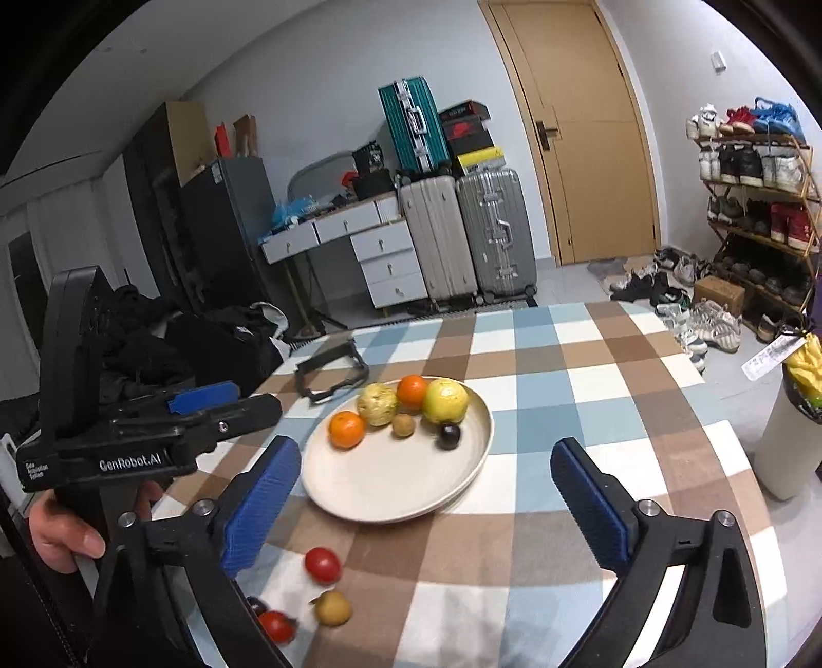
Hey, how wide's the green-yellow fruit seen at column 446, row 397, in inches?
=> About 1.8in
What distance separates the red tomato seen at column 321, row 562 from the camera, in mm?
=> About 192mm
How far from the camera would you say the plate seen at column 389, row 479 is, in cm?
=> About 28.7cm
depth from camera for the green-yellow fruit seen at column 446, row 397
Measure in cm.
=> About 31.2cm
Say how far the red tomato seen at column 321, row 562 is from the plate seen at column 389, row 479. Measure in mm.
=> About 111mm
